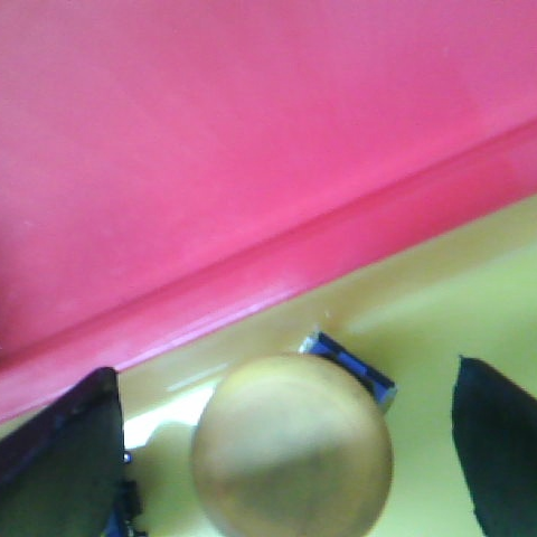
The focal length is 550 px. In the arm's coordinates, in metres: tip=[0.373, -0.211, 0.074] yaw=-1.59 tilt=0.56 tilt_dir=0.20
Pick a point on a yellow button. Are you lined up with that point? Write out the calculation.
Yellow button: at (292, 442)
Spot straight below the gripper: (298, 406)
Offset right in the image ≈ 0.000 m
Offset up in the image ≈ -0.005 m
Image right, in the arm's axes = (cos(yaw), sin(yaw)) = (cos(-1.59), sin(-1.59)) = (-0.019, -1.000)
Image up, in the arm's axes = (-sin(yaw), cos(yaw)) = (1.000, -0.019)
Move = offset right · image right + offset up · image up = 0.000 · (-0.019, -1.000) + (-0.005) · (1.000, -0.019) = (-0.005, 0.000) m
New position = tip + move = (0.373, -0.211) + (-0.005, 0.000) = (0.368, -0.211) m
Length of the move = √((-0.005)² + 0.000²) = 0.005 m
Lined up (within 0.02 m)? 0.005 < 0.02, so yes
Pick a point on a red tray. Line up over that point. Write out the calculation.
Red tray: at (210, 144)
Spot straight below the gripper: (298, 406)
Offset right in the image ≈ -0.038 m
Offset up in the image ≈ 0.085 m
Image right, in the arm's axes = (cos(yaw), sin(yaw)) = (cos(-1.59), sin(-1.59)) = (-0.019, -1.000)
Image up, in the arm's axes = (-sin(yaw), cos(yaw)) = (1.000, -0.019)
Move = offset right · image right + offset up · image up = -0.038 · (-0.019, -1.000) + 0.085 · (1.000, -0.019) = (0.086, 0.036) m
New position = tip + move = (0.373, -0.211) + (0.086, 0.036) = (0.459, -0.175) m
Length of the move = √(0.086² + 0.036²) = 0.093 m
Lined up before the move (within 0.02 m)? 0.093 ≥ 0.02, so no
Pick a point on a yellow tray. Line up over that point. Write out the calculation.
Yellow tray: at (512, 291)
Spot straight below the gripper: (298, 406)
Offset right in the image ≈ 0.058 m
Offset up in the image ≈ 0.029 m
Image right, in the arm's axes = (cos(yaw), sin(yaw)) = (cos(-1.59), sin(-1.59)) = (-0.019, -1.000)
Image up, in the arm's axes = (-sin(yaw), cos(yaw)) = (1.000, -0.019)
Move = offset right · image right + offset up · image up = 0.058 · (-0.019, -1.000) + 0.029 · (1.000, -0.019) = (0.028, -0.059) m
New position = tip + move = (0.373, -0.211) + (0.028, -0.059) = (0.401, -0.270) m
Length of the move = √(0.028² + (-0.059)²) = 0.065 m
Lined up before the move (within 0.02 m)? 0.065 ≥ 0.02, so no
